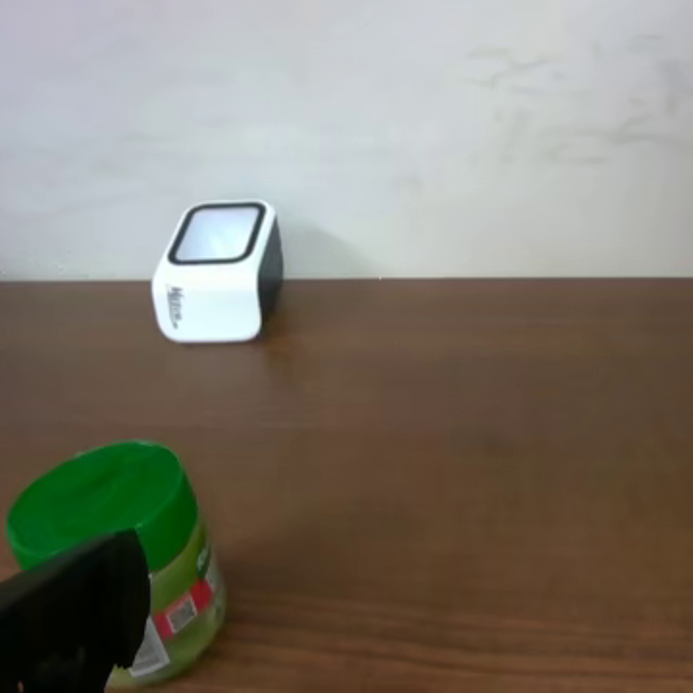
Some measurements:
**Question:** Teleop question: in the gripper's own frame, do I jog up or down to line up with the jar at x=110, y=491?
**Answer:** It's down.

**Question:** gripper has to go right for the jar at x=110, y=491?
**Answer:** No

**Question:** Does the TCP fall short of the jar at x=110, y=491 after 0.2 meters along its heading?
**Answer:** No

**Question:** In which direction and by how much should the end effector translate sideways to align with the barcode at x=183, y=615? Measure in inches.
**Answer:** From here, 4.1 inches to the left.

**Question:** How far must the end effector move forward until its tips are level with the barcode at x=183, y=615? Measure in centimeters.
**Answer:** About 11.2 centimeters, forward only.

